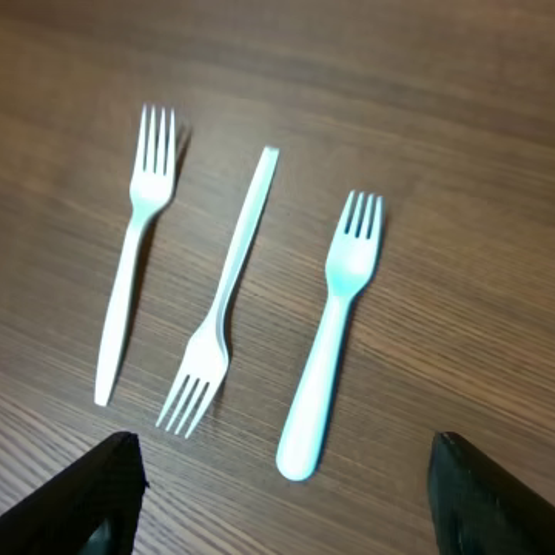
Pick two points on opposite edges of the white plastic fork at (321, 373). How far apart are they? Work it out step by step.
True span ~ 16.2 cm
Endpoints: (294, 480), (369, 194)
Apparent span = sqrt((369 - 294)**2 + (480 - 194)**2) = 296 px
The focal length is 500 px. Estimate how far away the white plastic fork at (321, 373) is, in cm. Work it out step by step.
Depth = focal length * true span / apparent span = 500 * 16.2 / 296 = 27.4 cm
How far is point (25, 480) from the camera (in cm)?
31.0
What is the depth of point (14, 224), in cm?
32.4
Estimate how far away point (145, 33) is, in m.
0.31
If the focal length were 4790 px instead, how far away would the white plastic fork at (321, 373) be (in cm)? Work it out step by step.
Depth = focal length * true span / apparent span = 4790 * 16.2 / 296 = 262.2 cm
